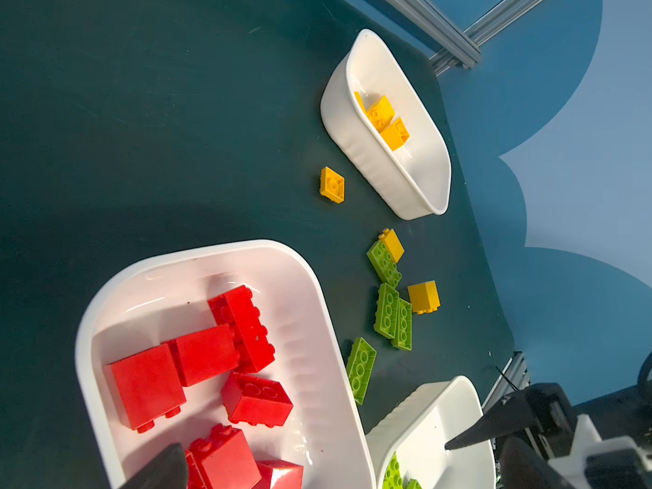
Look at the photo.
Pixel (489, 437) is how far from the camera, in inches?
Approx. 9.3 inches

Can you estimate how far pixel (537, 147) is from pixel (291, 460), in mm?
Approx. 755 millimetres

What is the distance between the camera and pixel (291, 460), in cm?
Approx. 26.9 centimetres

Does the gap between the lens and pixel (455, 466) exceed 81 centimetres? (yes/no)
No

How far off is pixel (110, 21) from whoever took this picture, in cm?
Approx. 26.9 centimetres

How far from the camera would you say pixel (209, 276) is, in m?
Approx. 0.260 metres

